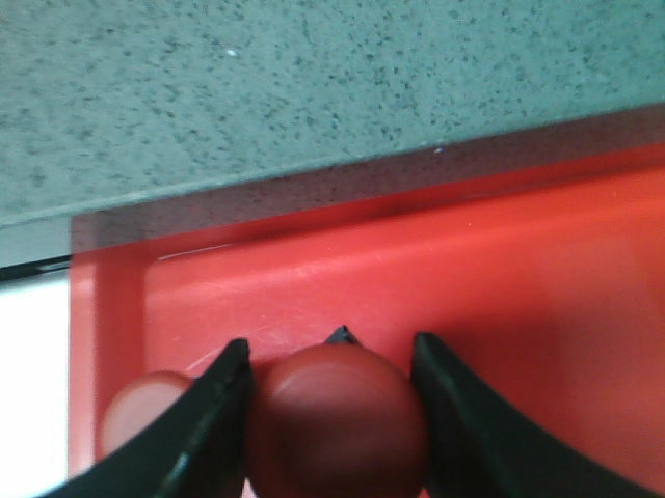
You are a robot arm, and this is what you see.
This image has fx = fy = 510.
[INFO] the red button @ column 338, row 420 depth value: 9.3cm
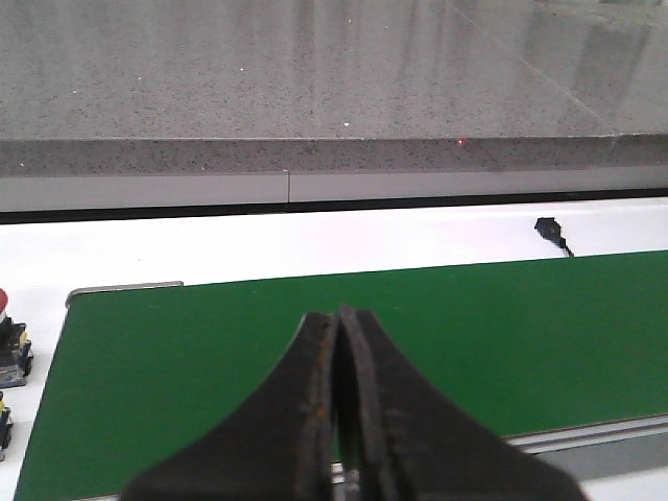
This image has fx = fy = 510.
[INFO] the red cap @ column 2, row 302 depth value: 35.5cm
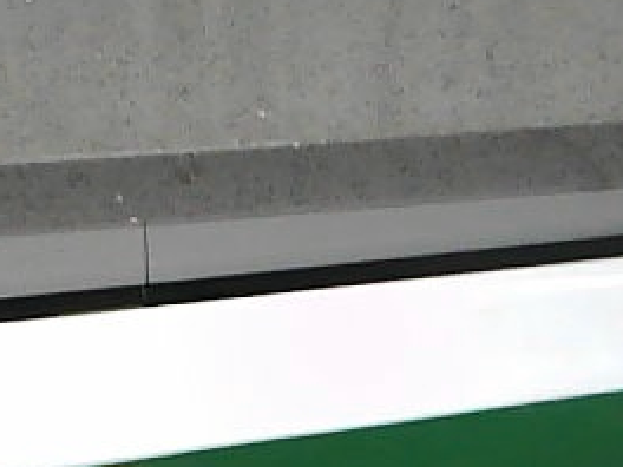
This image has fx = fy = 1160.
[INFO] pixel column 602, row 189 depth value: 61.7cm
